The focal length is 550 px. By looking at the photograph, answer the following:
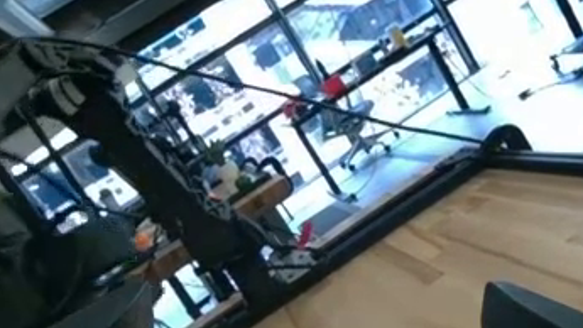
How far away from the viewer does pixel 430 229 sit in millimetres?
702

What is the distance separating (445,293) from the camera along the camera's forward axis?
534 millimetres

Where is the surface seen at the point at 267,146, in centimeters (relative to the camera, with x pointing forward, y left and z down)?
(422.4, 18.4, -12.7)

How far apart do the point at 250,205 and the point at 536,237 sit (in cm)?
120.0

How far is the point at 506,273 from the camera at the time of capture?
0.51m

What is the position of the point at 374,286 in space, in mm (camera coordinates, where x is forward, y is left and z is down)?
(638, -96, 144)

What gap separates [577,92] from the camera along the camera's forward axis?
11.713 feet

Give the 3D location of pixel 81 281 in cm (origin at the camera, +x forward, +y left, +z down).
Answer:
(36.5, 14.2, 8.0)

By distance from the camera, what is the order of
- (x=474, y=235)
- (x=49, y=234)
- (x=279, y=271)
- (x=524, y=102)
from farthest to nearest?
(x=524, y=102)
(x=279, y=271)
(x=474, y=235)
(x=49, y=234)

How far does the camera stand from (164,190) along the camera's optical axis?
0.68 metres

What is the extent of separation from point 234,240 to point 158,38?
3.77 meters

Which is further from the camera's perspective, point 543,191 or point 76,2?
point 76,2

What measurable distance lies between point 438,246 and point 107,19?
157.74 inches

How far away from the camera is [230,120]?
4.21 m

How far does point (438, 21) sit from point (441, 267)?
4.00 m

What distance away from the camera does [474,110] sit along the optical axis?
4.27 m

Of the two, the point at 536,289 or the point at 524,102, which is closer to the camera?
the point at 536,289

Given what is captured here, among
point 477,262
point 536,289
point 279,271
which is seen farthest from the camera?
point 279,271

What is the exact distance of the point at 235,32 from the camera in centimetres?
424.0

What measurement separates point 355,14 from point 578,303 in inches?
160.09

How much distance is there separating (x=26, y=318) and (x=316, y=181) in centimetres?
396.9

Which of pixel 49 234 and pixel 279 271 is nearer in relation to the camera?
pixel 49 234

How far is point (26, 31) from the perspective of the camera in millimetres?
3541
